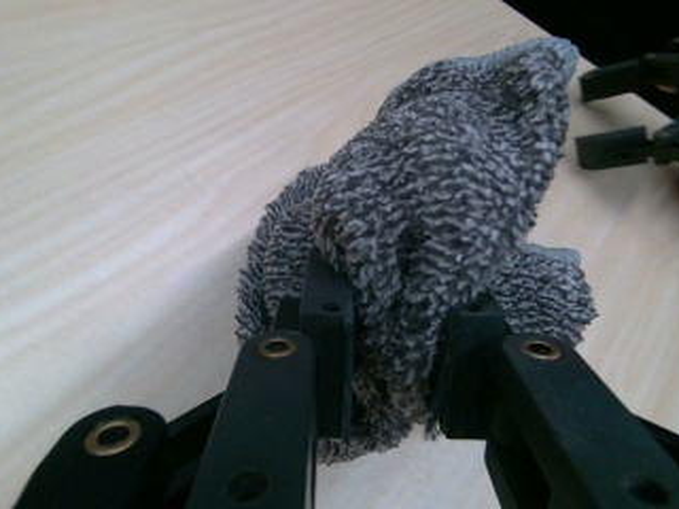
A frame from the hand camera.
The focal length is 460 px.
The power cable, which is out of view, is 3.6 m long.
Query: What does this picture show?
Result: A black robot gripper is closed around a bunched-up grey fluffy cloth above a pale wood-grain surface.
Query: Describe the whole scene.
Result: In the middle, a crumpled grey cloth with a fluffy texture sits between the two black jaws of a gripper. Behind it is a light surface with a wood-grain pattern. At the upper right, the tips of another black gripper can be seen near a dark area.
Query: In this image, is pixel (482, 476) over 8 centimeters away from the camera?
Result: Yep.
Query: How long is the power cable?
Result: The power cable is 3.6 m long.
